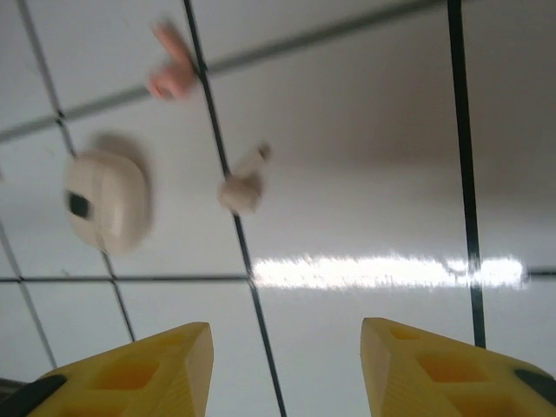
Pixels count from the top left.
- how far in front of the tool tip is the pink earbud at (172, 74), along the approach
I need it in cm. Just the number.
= 8.8
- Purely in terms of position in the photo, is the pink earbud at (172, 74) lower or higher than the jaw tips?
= higher
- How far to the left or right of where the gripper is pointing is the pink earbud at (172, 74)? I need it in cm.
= 4.7 to the left
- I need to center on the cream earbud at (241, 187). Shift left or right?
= left
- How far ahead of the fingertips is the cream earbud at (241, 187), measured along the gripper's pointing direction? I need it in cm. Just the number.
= 7.6
